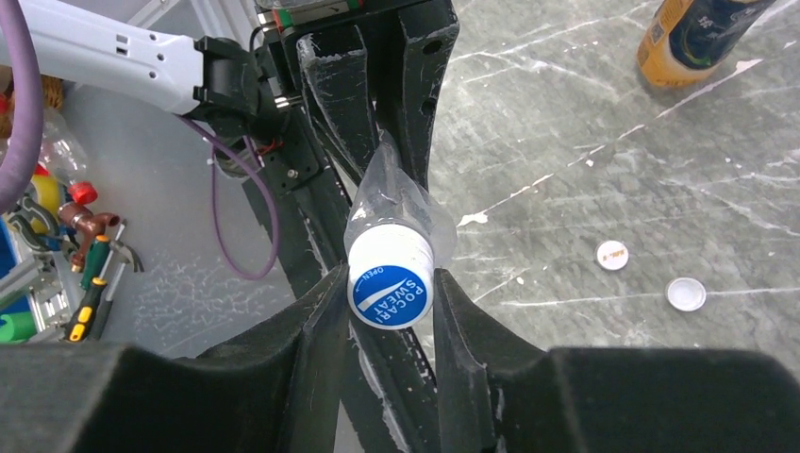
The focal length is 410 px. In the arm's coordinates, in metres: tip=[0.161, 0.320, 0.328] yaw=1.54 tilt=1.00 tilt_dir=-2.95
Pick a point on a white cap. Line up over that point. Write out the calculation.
White cap: pixel (390, 288)
Spot straight below the gripper: (391, 275)
Error right in the picture ≈ 0.006 m
Error up in the picture ≈ -0.004 m
Picture right, in the arm's axes = (cos(yaw), sin(yaw)) = (cos(1.54), sin(1.54)) = (0.031, 1.000)
Picture up, in the arm's axes = (-sin(yaw), cos(yaw)) = (-1.000, 0.031)
Move = error right × picture right + error up × picture up = 0.006 × (0.031, 1.000) + (-0.004) × (-1.000, 0.031) = (0.004, 0.006) m
Goal = tip + move = (0.161, 0.320) + (0.004, 0.006) = (0.165, 0.326) m
Length of the move = √(0.004² + 0.006²) = 0.007 m
Lined up to begin with (within 0.02 m)? 0.007 < 0.02, so yes
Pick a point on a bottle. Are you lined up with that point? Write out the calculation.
Bottle: pixel (401, 226)
Spot straight below the gripper: (391, 275)
Error right in the picture ≈ 0.004 m
Error up in the picture ≈ 0.017 m
Picture right, in the arm's axes = (cos(yaw), sin(yaw)) = (cos(1.54), sin(1.54)) = (0.031, 1.000)
Picture up, in the arm's axes = (-sin(yaw), cos(yaw)) = (-1.000, 0.031)
Move = error right × picture right + error up × picture up = 0.004 × (0.031, 1.000) + 0.017 × (-1.000, 0.031) = (-0.017, 0.005) m
Goal = tip + move = (0.161, 0.320) + (-0.017, 0.005) = (0.144, 0.325) m
Length of the move = √((-0.017)² + 0.005²) = 0.018 m
Lined up (within 0.02 m)? 0.018 < 0.02, so yes
